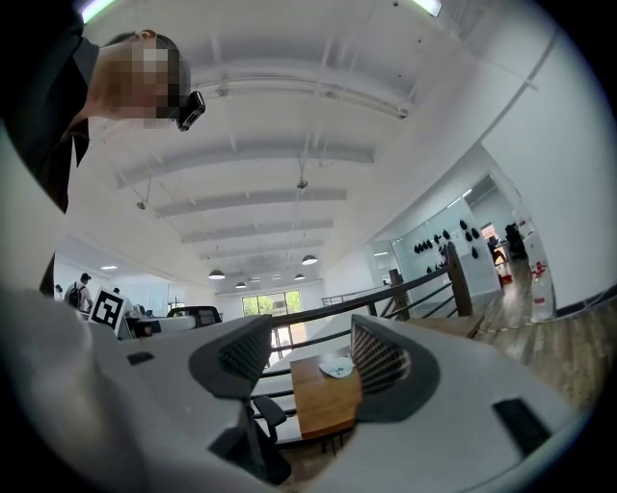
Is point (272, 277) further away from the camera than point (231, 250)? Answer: Yes.
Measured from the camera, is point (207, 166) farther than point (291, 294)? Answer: No.
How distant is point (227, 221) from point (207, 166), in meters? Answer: 2.33
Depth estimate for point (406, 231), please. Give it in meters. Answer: 4.29
